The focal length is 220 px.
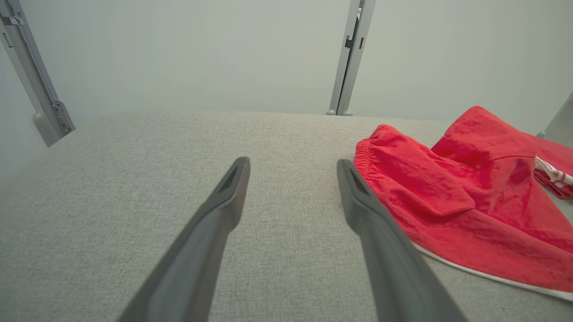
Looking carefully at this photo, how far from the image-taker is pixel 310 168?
0.30 m

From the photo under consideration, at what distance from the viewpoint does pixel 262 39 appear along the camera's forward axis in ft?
2.28

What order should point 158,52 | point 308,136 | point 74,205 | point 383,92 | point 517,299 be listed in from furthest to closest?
point 383,92 > point 158,52 > point 308,136 > point 74,205 > point 517,299

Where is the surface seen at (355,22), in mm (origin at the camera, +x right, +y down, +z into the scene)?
(226, -425, 694)

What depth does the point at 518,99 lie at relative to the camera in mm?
902

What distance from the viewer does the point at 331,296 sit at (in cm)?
17.6

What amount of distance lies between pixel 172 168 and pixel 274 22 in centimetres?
59.4

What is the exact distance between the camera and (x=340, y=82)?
802mm

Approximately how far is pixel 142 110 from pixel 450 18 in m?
1.11

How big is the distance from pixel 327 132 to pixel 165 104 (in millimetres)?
652

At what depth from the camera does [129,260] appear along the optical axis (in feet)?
0.60

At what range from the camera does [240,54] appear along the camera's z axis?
0.71 metres

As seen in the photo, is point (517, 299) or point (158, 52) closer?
point (517, 299)

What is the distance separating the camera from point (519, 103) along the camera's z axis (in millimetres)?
913

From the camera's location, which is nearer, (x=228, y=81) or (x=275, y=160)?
(x=275, y=160)

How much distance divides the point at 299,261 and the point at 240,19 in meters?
0.70

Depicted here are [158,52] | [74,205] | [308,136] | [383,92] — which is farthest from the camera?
[383,92]

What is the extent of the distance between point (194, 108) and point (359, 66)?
616mm

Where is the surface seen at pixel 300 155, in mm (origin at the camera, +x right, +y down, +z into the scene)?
(22, 3, 321)

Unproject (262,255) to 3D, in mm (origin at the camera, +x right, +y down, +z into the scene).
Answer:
(-21, 92, 197)

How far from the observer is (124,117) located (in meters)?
0.40

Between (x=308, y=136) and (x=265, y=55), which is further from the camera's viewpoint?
(x=265, y=55)

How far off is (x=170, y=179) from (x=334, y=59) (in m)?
0.68
